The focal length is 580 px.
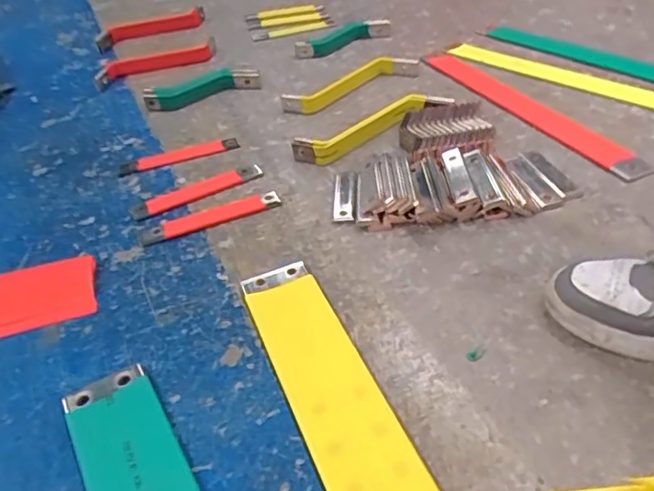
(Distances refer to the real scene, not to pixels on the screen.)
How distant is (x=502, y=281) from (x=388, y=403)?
198mm

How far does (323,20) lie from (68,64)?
54.6cm

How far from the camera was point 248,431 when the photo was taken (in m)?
0.512

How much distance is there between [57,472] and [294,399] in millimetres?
214

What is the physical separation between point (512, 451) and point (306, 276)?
282 millimetres

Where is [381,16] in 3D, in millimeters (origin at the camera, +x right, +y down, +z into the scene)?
(114, -482, 1212)

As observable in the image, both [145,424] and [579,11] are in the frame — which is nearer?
[145,424]

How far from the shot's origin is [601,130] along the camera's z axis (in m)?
0.842

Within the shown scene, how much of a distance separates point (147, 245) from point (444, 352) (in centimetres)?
39.0

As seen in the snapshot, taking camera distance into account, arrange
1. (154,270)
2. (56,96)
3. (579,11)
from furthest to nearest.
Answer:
(579,11) → (56,96) → (154,270)

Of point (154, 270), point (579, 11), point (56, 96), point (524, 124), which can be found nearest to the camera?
point (154, 270)

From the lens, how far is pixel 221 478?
1.577 feet

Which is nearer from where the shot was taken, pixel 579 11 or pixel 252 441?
pixel 252 441

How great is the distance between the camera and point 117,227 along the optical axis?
2.495 ft

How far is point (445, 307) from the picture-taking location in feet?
1.968

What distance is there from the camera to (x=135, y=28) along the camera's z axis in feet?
3.991

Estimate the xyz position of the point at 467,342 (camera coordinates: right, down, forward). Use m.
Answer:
(0.137, 0.094, 0.562)

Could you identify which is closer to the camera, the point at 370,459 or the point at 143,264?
the point at 370,459

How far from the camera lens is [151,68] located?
1.111 metres

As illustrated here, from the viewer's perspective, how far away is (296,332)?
58.9cm

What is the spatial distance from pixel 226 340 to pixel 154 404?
0.097m

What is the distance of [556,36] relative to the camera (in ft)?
3.694

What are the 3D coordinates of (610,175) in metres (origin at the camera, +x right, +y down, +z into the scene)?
(0.365, -0.091, 0.741)
